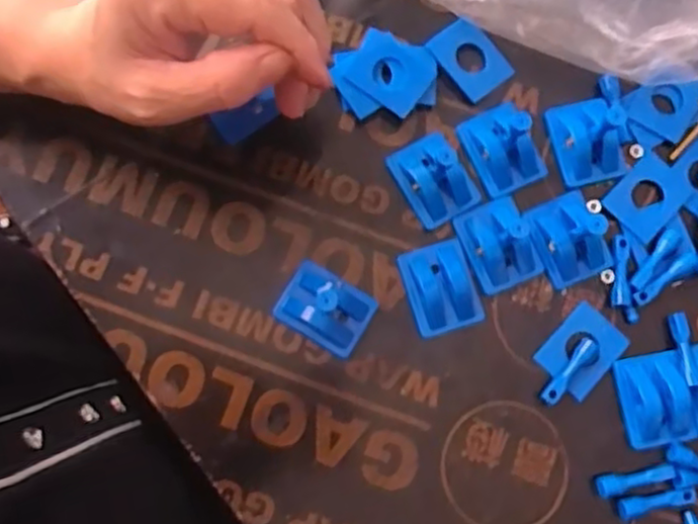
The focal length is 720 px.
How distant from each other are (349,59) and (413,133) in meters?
0.051

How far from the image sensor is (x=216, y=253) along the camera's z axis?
368 mm

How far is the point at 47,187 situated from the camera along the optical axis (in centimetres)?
36.9

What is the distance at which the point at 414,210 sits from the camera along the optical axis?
37.3 cm

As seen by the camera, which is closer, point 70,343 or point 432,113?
point 70,343

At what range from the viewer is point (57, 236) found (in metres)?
0.365

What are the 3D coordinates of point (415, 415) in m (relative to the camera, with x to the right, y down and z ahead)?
(0.033, 0.076, 0.357)

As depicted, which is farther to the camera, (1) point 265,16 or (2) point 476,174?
(2) point 476,174

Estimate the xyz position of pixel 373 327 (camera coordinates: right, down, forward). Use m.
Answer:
(0.013, 0.033, 0.362)

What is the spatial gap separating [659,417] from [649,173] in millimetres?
127

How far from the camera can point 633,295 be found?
0.366 metres

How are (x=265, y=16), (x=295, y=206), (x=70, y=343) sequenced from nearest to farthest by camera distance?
1. (x=265, y=16)
2. (x=70, y=343)
3. (x=295, y=206)

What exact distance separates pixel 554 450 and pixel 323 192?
0.175 metres

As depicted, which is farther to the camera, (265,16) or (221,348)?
(221,348)

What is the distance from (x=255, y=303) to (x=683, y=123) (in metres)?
0.248

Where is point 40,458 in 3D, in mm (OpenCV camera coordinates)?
(-122, 78, 284)

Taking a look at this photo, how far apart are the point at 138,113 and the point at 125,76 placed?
15 millimetres

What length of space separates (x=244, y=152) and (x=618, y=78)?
203 millimetres

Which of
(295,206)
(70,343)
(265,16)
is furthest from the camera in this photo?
(295,206)

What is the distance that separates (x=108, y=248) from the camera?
365 millimetres

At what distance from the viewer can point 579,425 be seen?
361 millimetres

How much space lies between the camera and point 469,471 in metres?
0.353

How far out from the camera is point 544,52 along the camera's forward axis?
38.2 cm
